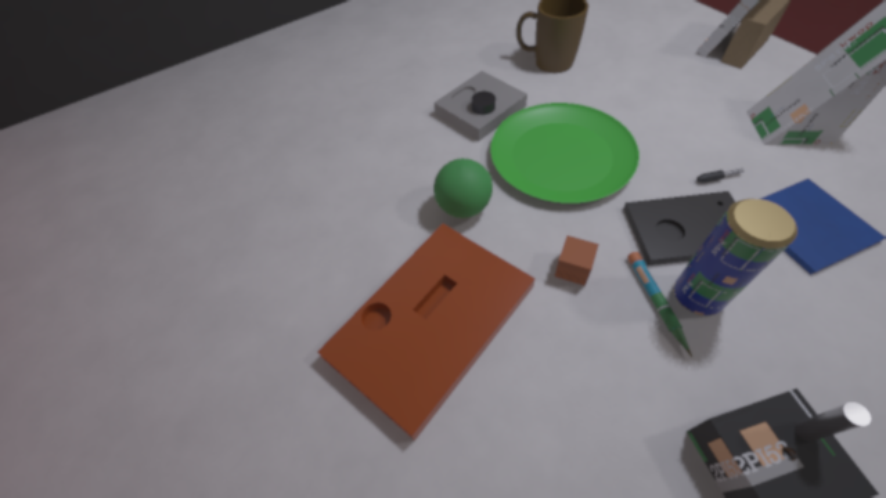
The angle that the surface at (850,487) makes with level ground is 0°.
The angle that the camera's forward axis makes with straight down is 35°.
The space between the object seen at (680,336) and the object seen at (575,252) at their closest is 4 cm.
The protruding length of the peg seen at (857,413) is 6 cm.
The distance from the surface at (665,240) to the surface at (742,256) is 13 cm.
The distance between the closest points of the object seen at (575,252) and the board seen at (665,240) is 6 cm.
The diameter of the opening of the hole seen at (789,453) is 1 cm.
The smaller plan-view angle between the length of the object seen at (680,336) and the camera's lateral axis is 78°.
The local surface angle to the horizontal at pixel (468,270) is 0°.
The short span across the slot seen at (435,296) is 2 cm.
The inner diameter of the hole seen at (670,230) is 3 cm.
